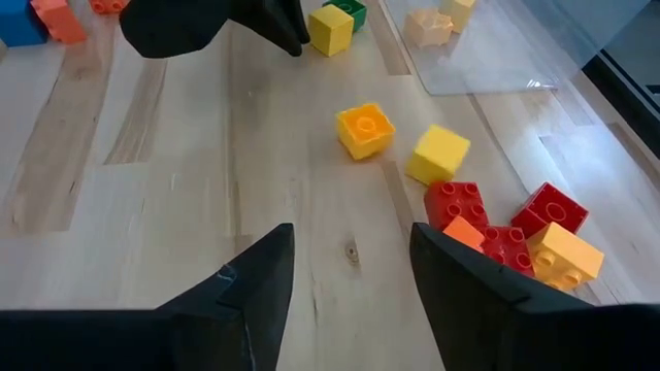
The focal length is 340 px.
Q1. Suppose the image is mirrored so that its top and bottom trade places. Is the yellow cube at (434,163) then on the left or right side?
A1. right

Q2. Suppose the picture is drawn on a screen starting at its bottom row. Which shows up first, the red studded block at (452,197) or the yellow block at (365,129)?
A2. the red studded block

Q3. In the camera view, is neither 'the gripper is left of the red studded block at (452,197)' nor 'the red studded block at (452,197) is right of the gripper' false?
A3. yes

